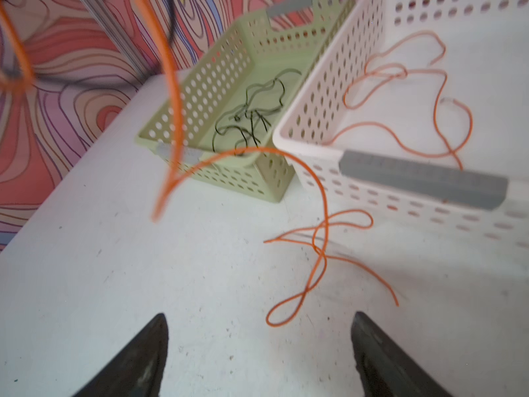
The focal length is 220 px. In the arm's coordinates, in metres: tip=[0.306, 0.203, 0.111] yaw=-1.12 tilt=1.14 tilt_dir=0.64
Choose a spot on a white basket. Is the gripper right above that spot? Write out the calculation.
White basket: at (514, 61)
Spot straight below the gripper: (307, 346)
Gap right in the picture: about 0.245 m
Gap up in the picture: about 0.219 m
Picture right, in the arm's axes = (cos(yaw), sin(yaw)) = (cos(-1.12), sin(-1.12)) = (0.436, -0.900)
Picture up, in the arm's axes = (-sin(yaw), cos(yaw)) = (0.900, 0.436)
Move = gap right * picture right + gap up * picture up = 0.245 * (0.436, -0.900) + 0.219 * (0.900, 0.436) = (0.304, -0.125) m
Goal = tip + move = (0.306, 0.203) + (0.304, -0.125) = (0.610, 0.078) m
Length of the move = sqrt(0.304^2 + (-0.125)^2) = 0.329 m
Lined up (within 0.02 m)? 0.329 >= 0.02, so no
